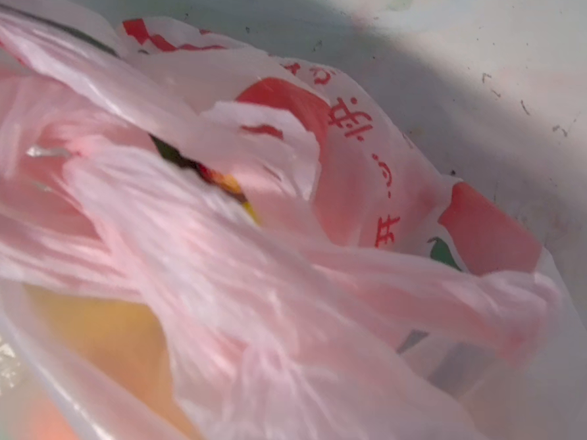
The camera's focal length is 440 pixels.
Prompt: Along the viewing direction, how far away is the spot at pixel <1, 16>? No need to be exact.
Response: ~14 cm.

Prompt: Would you say the spot at pixel <581, 95> or the spot at pixel <449, 14> is farther from the camera?
Response: The spot at pixel <449, 14>.

Prompt: Which is closest to the camera between the spot at pixel <50, 163> and the spot at pixel <533, 56>?
Response: The spot at pixel <50, 163>.

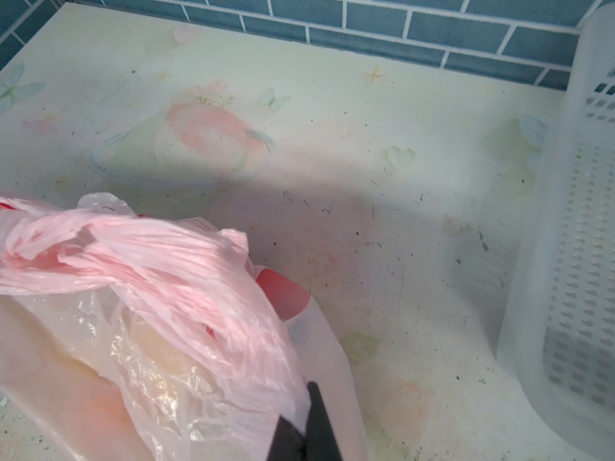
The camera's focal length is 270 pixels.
Prompt: Along the viewing direction, how far away is the spot at pixel <239, 46>? No need to be exact.
Response: ~47 cm.

Prompt: Would you say the spot at pixel <436, 181> or the spot at pixel <477, 304> is farther from the camera?
Response: The spot at pixel <436, 181>.

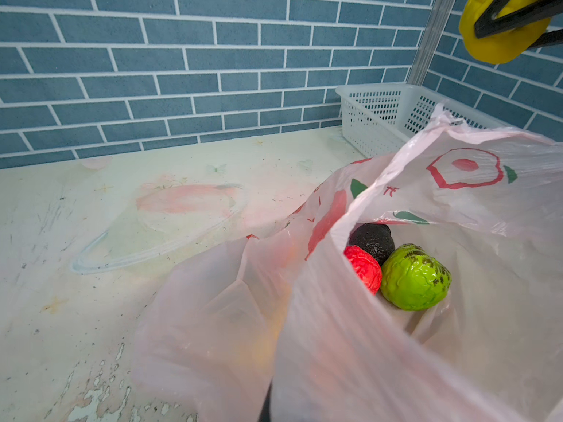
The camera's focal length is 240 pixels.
Prompt: Along the viewing direction, how far away is the spot at pixel <79, 197>? No need to be exact.
Response: ~42 cm.

Prompt: Would you say the spot at pixel <238, 177> or the spot at pixel <490, 38> is farther from the camera?
Response: The spot at pixel <238, 177>.

